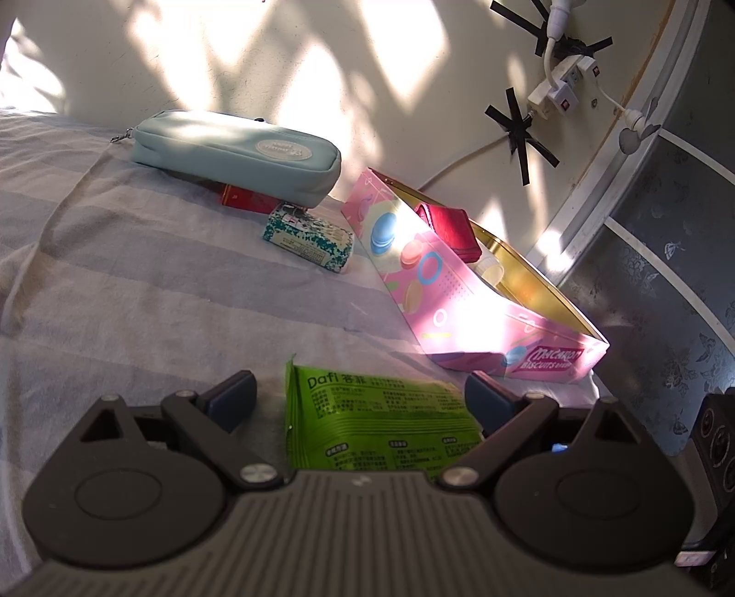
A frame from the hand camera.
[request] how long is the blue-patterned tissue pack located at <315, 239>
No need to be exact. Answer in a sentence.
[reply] Lengthwise, the blue-patterned tissue pack located at <315, 239> comes in at around 74 mm.
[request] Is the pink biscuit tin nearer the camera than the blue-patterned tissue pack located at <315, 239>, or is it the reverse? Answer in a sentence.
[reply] Out of the pink biscuit tin and the blue-patterned tissue pack located at <315, 239>, closest to the camera is the pink biscuit tin.
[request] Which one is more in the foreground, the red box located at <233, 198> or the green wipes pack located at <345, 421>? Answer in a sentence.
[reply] Of the red box located at <233, 198> and the green wipes pack located at <345, 421>, the shallower in depth is the green wipes pack.
